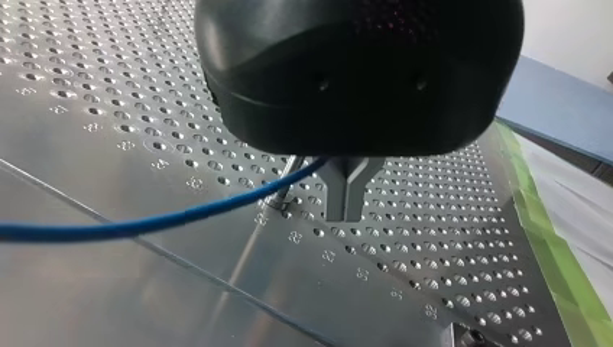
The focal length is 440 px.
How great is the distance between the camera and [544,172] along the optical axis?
61.5cm

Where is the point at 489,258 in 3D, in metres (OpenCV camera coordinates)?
(0.125, 0.050, 0.309)

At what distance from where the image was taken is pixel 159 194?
8.22 inches

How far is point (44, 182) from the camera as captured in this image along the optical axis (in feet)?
0.598

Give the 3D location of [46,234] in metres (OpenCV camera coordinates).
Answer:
(-0.097, 0.018, 0.162)

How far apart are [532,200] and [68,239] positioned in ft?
1.470

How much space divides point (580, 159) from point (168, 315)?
0.861 m

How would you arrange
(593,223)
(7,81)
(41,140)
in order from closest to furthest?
(41,140), (7,81), (593,223)

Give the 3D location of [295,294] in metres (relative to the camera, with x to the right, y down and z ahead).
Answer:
(-0.007, 0.047, 0.194)

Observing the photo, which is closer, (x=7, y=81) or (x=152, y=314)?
(x=152, y=314)

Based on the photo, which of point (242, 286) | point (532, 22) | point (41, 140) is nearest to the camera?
point (242, 286)

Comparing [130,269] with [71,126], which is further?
[71,126]

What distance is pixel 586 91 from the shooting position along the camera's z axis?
44.16 inches

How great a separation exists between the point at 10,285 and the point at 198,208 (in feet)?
0.263

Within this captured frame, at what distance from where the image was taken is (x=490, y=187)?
0.443m

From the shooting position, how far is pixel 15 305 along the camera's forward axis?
13.5 cm

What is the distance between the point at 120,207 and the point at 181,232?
0.090 feet

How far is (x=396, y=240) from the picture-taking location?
0.272 metres

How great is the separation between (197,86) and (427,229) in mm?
199

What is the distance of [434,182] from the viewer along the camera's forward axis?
383mm

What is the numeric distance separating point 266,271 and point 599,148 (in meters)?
0.865

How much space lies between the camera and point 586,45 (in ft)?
4.135

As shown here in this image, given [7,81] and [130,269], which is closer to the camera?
[130,269]
